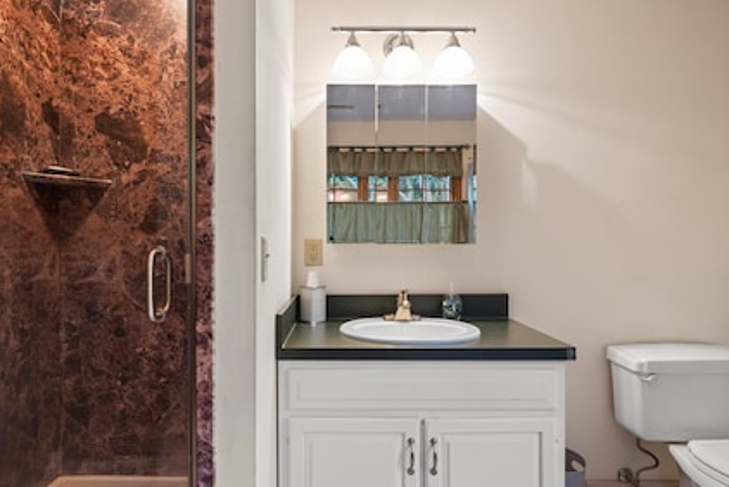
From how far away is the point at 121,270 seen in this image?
1632mm

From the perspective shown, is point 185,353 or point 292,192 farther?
point 292,192

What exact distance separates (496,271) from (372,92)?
94 centimetres

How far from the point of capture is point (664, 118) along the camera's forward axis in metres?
2.37

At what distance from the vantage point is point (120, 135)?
162 centimetres

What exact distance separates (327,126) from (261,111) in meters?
0.84

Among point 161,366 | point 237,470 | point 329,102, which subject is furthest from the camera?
point 329,102

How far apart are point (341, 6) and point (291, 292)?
1.25 meters

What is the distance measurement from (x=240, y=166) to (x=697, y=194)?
80.9 inches

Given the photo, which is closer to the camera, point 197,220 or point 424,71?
point 197,220

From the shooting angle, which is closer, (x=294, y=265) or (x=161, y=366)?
(x=161, y=366)

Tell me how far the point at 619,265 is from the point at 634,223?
0.63 ft

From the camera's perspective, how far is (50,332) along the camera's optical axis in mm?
1662

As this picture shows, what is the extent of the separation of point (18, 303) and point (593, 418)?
2.30 meters

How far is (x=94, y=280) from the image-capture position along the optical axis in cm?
165

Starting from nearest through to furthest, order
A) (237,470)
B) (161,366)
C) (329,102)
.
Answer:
(237,470), (161,366), (329,102)

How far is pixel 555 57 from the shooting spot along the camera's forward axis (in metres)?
2.34

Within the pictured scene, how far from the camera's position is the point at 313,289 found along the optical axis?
208 centimetres

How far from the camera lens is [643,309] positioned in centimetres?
237

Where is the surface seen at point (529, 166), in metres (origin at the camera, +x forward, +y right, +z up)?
(2.34, 0.71, 0.33)

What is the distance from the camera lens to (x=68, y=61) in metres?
1.65

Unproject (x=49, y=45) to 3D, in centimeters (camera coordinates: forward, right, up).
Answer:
(165, -103, 64)

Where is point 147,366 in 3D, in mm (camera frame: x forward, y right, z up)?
(1617, -689, -391)
